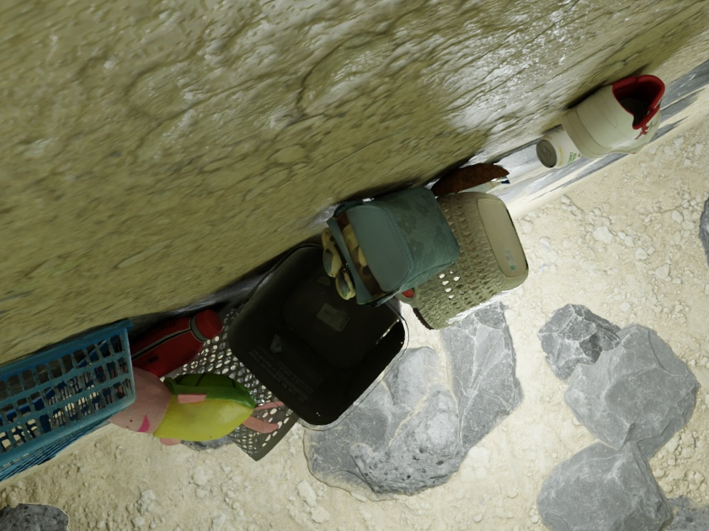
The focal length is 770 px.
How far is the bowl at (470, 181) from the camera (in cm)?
101.5
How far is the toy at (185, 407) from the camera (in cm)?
99.7
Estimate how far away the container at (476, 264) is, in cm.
109.0
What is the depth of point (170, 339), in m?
0.988
